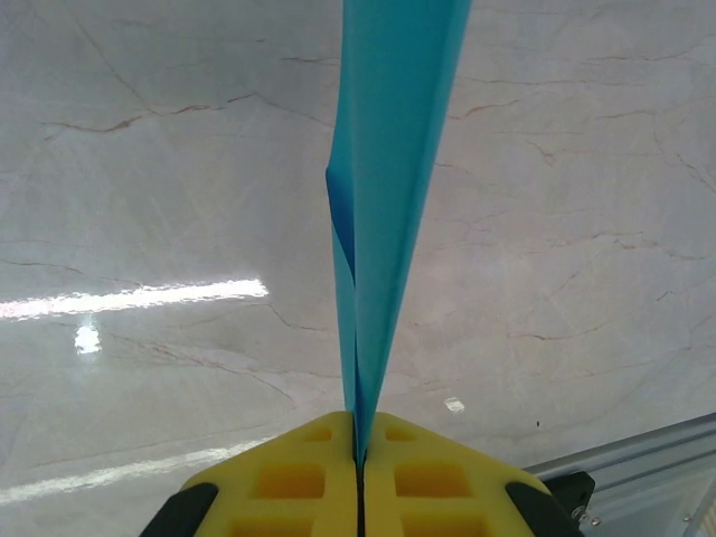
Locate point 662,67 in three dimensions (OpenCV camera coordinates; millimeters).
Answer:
(155, -101, 217)

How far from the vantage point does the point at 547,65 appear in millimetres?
195

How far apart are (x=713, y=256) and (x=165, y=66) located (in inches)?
13.77

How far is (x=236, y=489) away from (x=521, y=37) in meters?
0.200

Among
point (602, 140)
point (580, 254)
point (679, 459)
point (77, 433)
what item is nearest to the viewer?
point (77, 433)

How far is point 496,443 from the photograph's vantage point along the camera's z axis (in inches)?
11.77

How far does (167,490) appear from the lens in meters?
0.218

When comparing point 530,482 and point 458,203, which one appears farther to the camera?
point 458,203

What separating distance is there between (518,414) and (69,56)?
30.3 centimetres

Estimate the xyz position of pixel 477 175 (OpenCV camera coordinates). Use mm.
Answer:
(58, -45, 206)

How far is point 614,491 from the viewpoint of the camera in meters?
0.388

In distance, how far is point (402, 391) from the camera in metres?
0.246

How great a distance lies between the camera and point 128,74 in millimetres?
143

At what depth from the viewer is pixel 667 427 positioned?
377 mm

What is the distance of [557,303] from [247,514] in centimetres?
24.7

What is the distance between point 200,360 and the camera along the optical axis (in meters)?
0.195

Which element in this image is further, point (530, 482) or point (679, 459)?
point (679, 459)
